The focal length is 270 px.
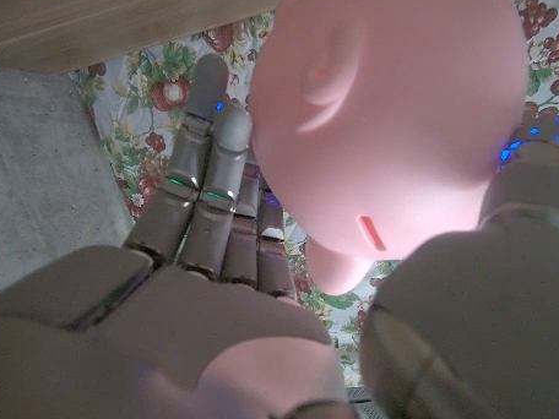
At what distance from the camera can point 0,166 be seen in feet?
1.48

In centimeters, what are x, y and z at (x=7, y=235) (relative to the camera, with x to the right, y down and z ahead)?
(-43.2, 3.9, 43.8)

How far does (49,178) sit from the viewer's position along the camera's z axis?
20.81 inches

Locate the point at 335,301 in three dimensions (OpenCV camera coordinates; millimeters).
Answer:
(140, 215, 679)

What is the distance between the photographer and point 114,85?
591 millimetres

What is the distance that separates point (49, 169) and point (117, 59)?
24.4 centimetres

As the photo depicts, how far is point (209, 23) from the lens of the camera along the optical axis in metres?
0.50

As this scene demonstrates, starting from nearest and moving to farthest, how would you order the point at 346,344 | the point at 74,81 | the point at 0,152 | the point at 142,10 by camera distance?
the point at 142,10
the point at 0,152
the point at 74,81
the point at 346,344

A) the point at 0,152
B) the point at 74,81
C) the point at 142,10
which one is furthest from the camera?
the point at 74,81

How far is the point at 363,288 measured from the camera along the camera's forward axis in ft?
2.16

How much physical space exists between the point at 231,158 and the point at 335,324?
677 mm

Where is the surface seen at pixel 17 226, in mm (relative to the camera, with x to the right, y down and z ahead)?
(-432, 26, 454)

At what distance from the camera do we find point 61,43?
438mm

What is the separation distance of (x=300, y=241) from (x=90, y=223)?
1.528 ft

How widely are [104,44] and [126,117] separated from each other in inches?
6.01

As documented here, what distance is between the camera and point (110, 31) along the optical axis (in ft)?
1.45

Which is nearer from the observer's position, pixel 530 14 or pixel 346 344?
pixel 530 14

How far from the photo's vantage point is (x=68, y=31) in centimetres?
41.0

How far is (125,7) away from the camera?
38.5 cm

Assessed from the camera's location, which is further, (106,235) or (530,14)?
(106,235)

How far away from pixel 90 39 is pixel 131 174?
26.9 cm

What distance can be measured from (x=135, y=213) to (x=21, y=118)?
26.5 centimetres

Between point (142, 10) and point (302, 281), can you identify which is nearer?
point (142, 10)
